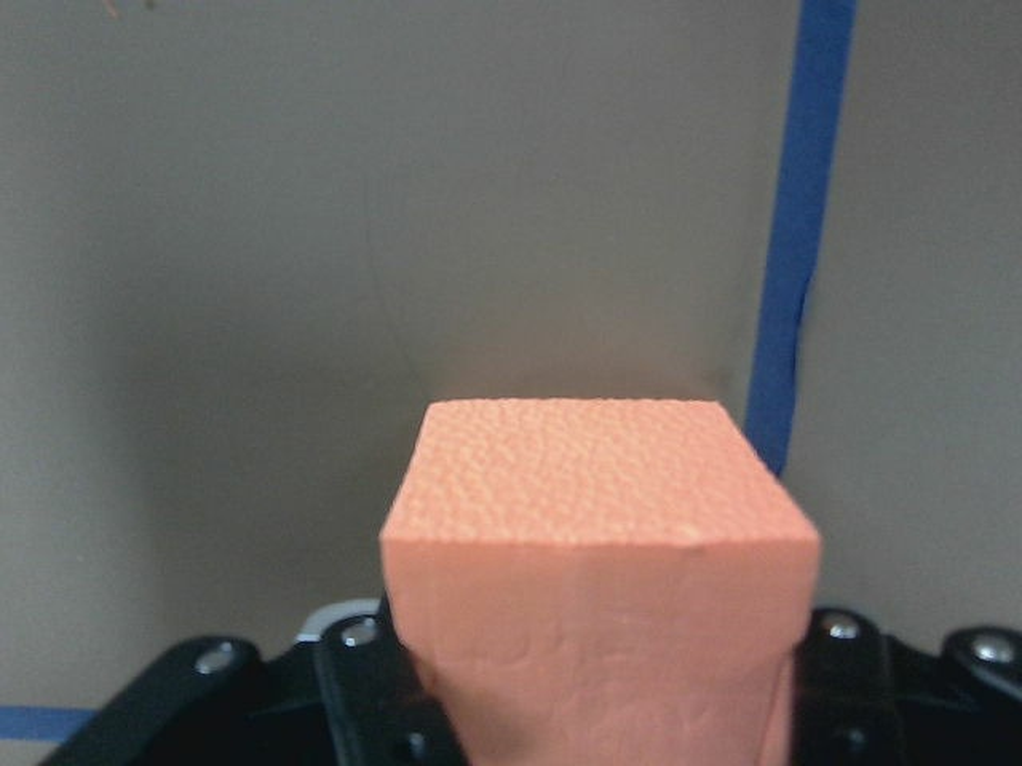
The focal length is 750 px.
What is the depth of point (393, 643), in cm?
10.7
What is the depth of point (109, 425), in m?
0.162
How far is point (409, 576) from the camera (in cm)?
9.8
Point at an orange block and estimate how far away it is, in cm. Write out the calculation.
Pixel: (601, 565)
Edge pixels: (387, 582), (813, 582)
Apparent span = 813 - 387 = 426 px
Physical span ≈ 5.7 cm
Depth = focal length × physical span / apparent span = 750 × 5.7 / 426 = 10.0 cm
